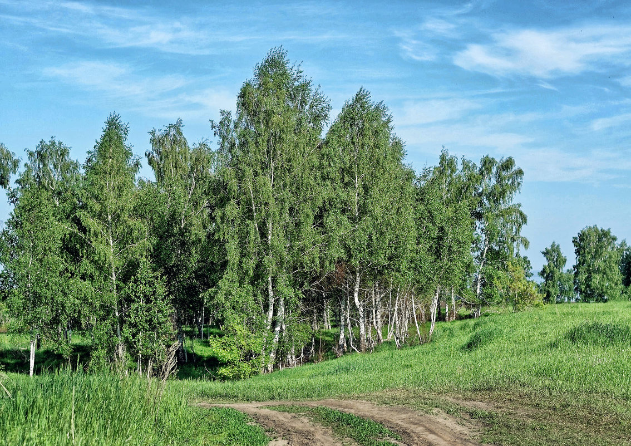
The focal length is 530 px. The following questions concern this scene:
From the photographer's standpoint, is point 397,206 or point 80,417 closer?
point 80,417

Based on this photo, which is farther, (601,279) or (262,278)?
(601,279)

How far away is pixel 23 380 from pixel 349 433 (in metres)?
7.58

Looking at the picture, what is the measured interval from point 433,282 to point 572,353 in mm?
12613

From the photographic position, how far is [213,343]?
29281 millimetres

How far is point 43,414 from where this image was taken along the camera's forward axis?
904 cm

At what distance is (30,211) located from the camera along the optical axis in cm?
3416

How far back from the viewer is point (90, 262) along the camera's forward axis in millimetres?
31484

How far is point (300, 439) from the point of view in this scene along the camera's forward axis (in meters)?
12.1

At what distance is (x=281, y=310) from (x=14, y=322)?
16.9 metres

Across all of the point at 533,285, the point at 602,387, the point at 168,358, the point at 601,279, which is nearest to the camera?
the point at 168,358

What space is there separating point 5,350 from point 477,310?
4016 cm

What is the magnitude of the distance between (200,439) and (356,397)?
6828 mm

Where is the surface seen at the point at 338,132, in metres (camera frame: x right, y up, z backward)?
(1.49, 5.96, -35.16)

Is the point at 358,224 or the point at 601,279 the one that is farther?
the point at 601,279

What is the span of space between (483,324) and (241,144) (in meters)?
18.2

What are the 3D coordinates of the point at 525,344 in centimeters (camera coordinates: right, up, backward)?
(898, -521, -2273)

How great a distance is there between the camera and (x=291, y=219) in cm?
3169

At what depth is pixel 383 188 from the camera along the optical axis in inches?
1355

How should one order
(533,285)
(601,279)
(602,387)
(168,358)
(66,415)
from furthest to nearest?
(601,279) → (533,285) → (602,387) → (168,358) → (66,415)

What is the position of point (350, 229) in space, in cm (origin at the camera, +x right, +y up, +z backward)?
(218, -38, -3278)

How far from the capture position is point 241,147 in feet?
107

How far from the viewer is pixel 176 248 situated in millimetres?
35125
